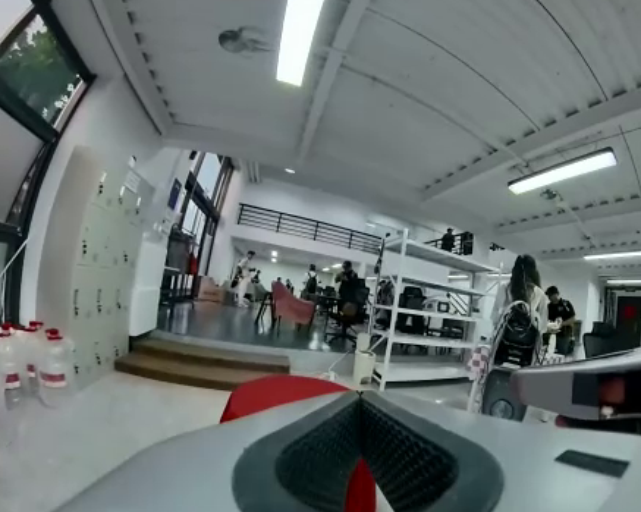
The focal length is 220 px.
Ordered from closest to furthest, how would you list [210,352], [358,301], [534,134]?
[534,134], [210,352], [358,301]

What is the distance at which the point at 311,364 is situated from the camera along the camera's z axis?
2.632 metres

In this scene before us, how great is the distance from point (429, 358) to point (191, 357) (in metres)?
3.349

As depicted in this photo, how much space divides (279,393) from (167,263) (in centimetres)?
361.8

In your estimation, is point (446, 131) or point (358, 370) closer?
point (446, 131)

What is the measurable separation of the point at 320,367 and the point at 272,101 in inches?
123.57

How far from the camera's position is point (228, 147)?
2732 mm

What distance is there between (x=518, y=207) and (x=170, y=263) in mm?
5712

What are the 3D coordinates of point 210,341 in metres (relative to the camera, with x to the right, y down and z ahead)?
(-1.345, 0.979, 2.447)

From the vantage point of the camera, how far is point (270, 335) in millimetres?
3239

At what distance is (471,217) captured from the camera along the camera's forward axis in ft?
11.130

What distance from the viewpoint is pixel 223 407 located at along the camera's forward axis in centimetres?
153.0

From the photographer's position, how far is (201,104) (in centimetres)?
225.0

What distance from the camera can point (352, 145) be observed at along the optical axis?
8.657 feet

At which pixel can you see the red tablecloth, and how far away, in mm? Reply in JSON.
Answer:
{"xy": [275, 392], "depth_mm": 743}

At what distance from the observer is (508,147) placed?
1.751 meters

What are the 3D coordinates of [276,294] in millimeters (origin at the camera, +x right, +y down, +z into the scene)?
(-700, 590, 3453)

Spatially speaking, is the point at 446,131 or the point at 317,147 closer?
the point at 446,131
